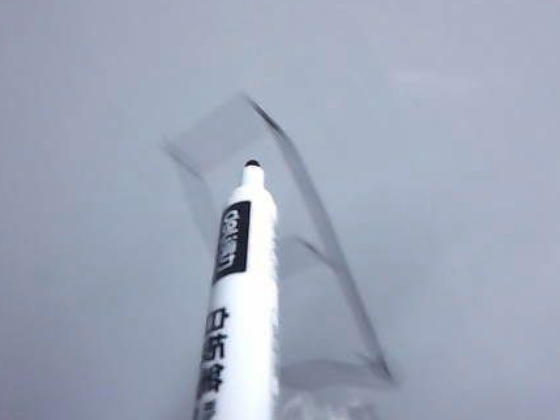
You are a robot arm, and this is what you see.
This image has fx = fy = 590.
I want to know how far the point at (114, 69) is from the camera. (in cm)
27.9 centimeters or so.
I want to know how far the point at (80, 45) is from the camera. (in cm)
28.3 centimeters or so.
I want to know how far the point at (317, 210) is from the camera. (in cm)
26.5 centimeters or so.
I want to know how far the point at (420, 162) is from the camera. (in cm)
23.9 centimeters or so.
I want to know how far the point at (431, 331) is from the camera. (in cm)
26.7 centimeters or so.
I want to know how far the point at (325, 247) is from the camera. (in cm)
27.1 centimeters or so.
